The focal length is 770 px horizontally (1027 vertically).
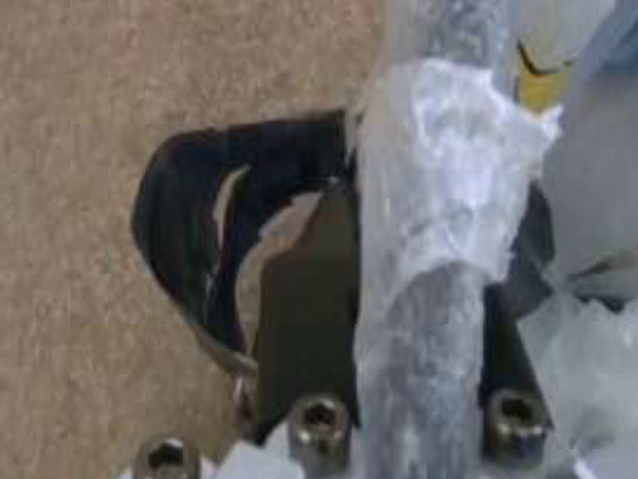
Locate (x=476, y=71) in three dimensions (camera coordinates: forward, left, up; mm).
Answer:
(99, -20, 16)

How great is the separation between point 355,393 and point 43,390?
0.249 metres

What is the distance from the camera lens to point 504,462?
10.1 centimetres

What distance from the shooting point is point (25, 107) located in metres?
0.349

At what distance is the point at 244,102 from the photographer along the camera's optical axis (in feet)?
1.252

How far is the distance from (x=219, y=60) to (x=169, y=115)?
0.035 meters

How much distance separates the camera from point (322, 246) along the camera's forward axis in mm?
131

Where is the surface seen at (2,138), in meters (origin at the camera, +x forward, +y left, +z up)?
(0.342, 0.145, 0.035)

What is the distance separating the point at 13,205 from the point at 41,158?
2.1 cm

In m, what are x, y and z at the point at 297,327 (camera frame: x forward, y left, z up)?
(0.118, 0.003, -0.010)

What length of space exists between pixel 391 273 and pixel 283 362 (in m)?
0.024

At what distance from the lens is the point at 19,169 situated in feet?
1.120

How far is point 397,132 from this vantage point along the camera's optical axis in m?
0.097

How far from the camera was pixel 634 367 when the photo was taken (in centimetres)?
28.1

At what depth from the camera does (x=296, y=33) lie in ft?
1.310

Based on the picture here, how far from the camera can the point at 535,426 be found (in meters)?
0.101
